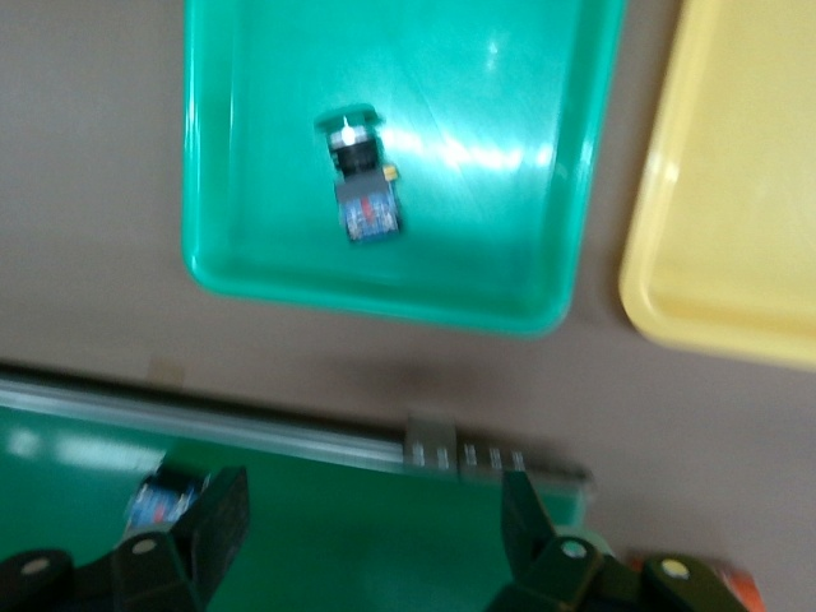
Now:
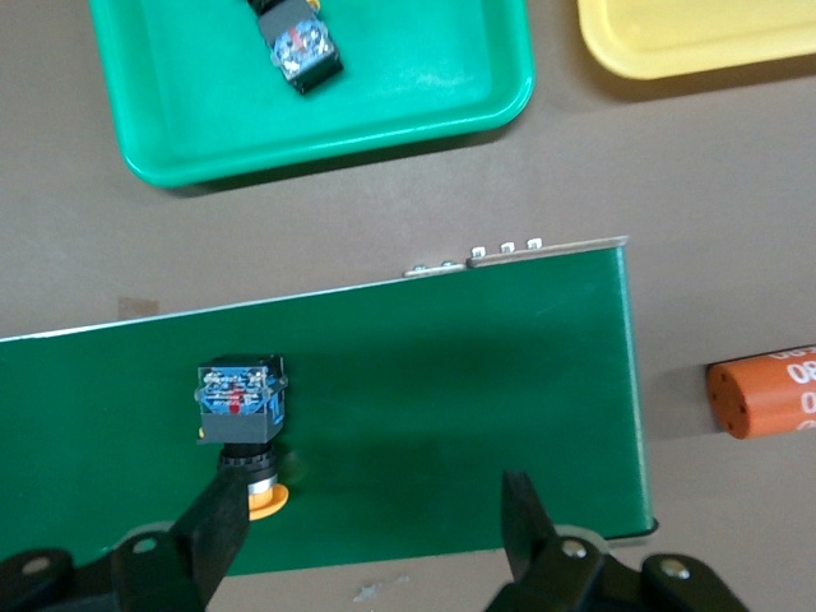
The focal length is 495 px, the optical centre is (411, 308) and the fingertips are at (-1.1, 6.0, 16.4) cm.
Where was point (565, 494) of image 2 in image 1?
out of view
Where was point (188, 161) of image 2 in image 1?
[240, 271]
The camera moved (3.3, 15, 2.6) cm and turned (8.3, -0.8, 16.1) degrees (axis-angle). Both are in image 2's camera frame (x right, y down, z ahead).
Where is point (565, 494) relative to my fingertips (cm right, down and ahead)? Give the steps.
Match in image 1: out of view, so can't triangulate
Estimated depth ≈ 25.5 cm
Right of the camera = (x − centre x) × depth ÷ focal length = (565 − 411) × 25.5 ÷ 495 = 7.9 cm
Down from the camera = (y − centre y) × depth ÷ focal length = (494 − 308) × 25.5 ÷ 495 = 9.6 cm
From the fingertips = (right, down, depth) − fingertips = (7.9, 9.6, 25.5) − (-1.1, 6.0, 16.4) = (9.0, 3.6, 9.1) cm
Between the fingers? no
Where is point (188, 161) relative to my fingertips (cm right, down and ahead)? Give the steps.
Match in image 1: (240, 271)
Lens distortion: small
With the camera's turn undone = (240, 271) rotated by (-8.3, 0.8, -16.1) degrees = (253, 390)
Shift in y = 390 − 161 = 229 px
Pixels from centre = 390 − 308 = 82 px
Depth = (focal length × move down − pixels from centre × move ahead) ÷ shift = (495 × 15 − 82 × 2.6) ÷ 229 = (7425 − 213.2) ÷ 229 = 7211.8 ÷ 229 = 31.5 cm
Right of the camera = (x − centre x) × depth ÷ focal length = (188 − 411) × 31.5 ÷ 495 = -14.2 cm
Down from the camera = (y − centre y) × depth ÷ focal length = (161 − 308) × 31.5 ÷ 495 = -9.4 cm
From the fingertips = (right, down, depth) − fingertips = (-14.2, -9.4, 31.5) − (-1.1, 6.0, 16.4) = (-13.1, -15.4, 15.1) cm
Between the fingers? no
